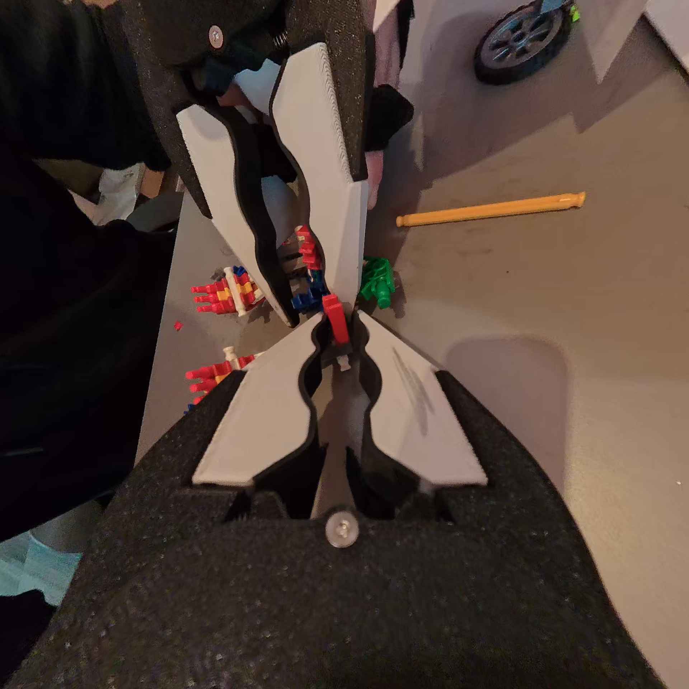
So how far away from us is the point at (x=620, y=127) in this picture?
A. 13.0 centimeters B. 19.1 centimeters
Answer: A. 13.0 centimeters
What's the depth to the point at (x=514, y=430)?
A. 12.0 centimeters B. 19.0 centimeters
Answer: A. 12.0 centimeters
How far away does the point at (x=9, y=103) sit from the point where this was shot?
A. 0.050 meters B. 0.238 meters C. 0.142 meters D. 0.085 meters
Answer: B. 0.238 meters
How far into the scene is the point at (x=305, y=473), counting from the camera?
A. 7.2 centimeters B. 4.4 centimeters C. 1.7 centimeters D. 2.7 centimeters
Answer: A. 7.2 centimeters
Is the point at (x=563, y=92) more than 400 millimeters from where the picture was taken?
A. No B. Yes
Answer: A. No
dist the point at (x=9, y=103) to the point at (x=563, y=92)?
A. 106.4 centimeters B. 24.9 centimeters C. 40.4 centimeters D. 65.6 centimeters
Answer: C. 40.4 centimeters
